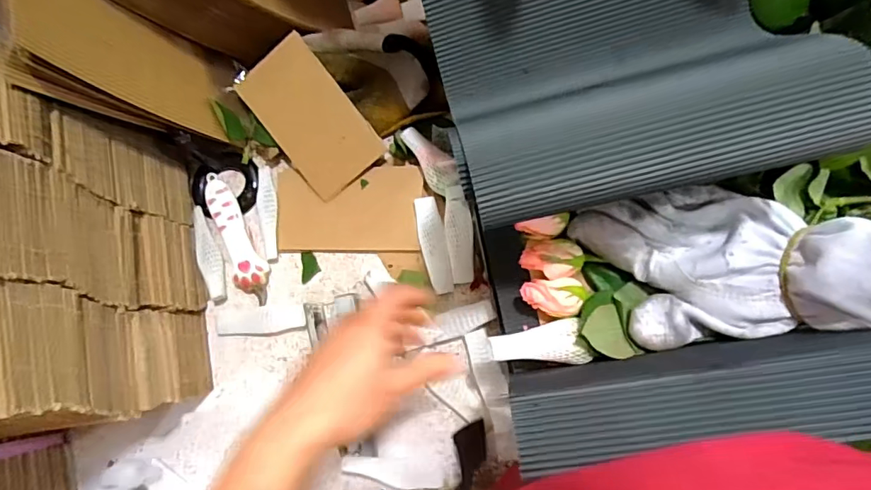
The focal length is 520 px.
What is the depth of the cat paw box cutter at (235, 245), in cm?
48.7
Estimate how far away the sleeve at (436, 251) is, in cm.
46.5
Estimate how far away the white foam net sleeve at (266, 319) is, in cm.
47.7
